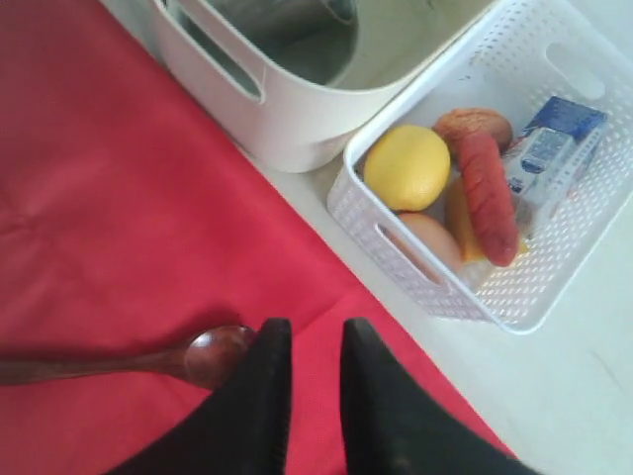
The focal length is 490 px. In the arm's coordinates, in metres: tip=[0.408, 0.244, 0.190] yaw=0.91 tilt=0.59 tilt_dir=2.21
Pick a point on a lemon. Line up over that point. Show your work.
Lemon: at (406, 166)
Where the gripper would land: (253, 332)
Error right in the picture ≈ 0.093 m
Error up in the picture ≈ 0.107 m
Picture right, in the arm's axes = (cos(yaw), sin(yaw)) = (cos(0.91), sin(0.91)) = (0.614, 0.790)
Picture up, in the arm's axes = (-sin(yaw), cos(yaw)) = (-0.790, 0.614)
Move = error right * picture right + error up * picture up = 0.093 * (0.614, 0.790) + 0.107 * (-0.790, 0.614) = (-0.027, 0.139) m
New position = tip + move = (0.408, 0.244) + (-0.027, 0.139) = (0.381, 0.383) m
Distance to move = sqrt((-0.027)^2 + 0.139^2) = 0.142 m
Already lined up (within 0.02 m)? 0.142 >= 0.02, so no
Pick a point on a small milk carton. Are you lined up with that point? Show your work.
Small milk carton: at (549, 148)
Where the gripper would land: (253, 332)
Error right in the picture ≈ 0.200 m
Error up in the picture ≈ 0.129 m
Picture right, in the arm's axes = (cos(yaw), sin(yaw)) = (cos(0.91), sin(0.91)) = (0.614, 0.790)
Picture up, in the arm's axes = (-sin(yaw), cos(yaw)) = (-0.790, 0.614)
Move = error right * picture right + error up * picture up = 0.200 * (0.614, 0.790) + 0.129 * (-0.790, 0.614) = (0.021, 0.237) m
New position = tip + move = (0.408, 0.244) + (0.021, 0.237) = (0.429, 0.481) m
Distance to move = sqrt(0.021^2 + 0.237^2) = 0.238 m
Lined up (within 0.02 m)? 0.238 >= 0.02, so no
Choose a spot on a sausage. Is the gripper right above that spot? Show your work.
Sausage: at (487, 198)
Where the gripper would land: (253, 332)
Error right in the picture ≈ 0.145 m
Error up in the picture ≈ 0.087 m
Picture right, in the arm's axes = (cos(yaw), sin(yaw)) = (cos(0.91), sin(0.91)) = (0.614, 0.790)
Picture up, in the arm's axes = (-sin(yaw), cos(yaw)) = (-0.790, 0.614)
Move = error right * picture right + error up * picture up = 0.145 * (0.614, 0.790) + 0.087 * (-0.790, 0.614) = (0.020, 0.168) m
New position = tip + move = (0.408, 0.244) + (0.020, 0.168) = (0.428, 0.412) m
Distance to move = sqrt(0.020^2 + 0.168^2) = 0.169 m
Lined up (within 0.02 m)? 0.169 >= 0.02, so no
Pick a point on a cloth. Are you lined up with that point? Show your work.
Cloth: at (120, 198)
Where the gripper would land: (253, 332)
Error right in the picture ≈ -0.090 m
Error up in the picture ≈ 0.085 m
Picture right, in the arm's axes = (cos(yaw), sin(yaw)) = (cos(0.91), sin(0.91)) = (0.614, 0.790)
Picture up, in the arm's axes = (-sin(yaw), cos(yaw)) = (-0.790, 0.614)
Move = error right * picture right + error up * picture up = -0.090 * (0.614, 0.790) + 0.085 * (-0.790, 0.614) = (-0.122, -0.019) m
New position = tip + move = (0.408, 0.244) + (-0.122, -0.019) = (0.286, 0.225) m
Distance to move = sqrt((-0.122)^2 + (-0.019)^2) = 0.123 m
Lined up (within 0.02 m)? 0.123 >= 0.02, so no
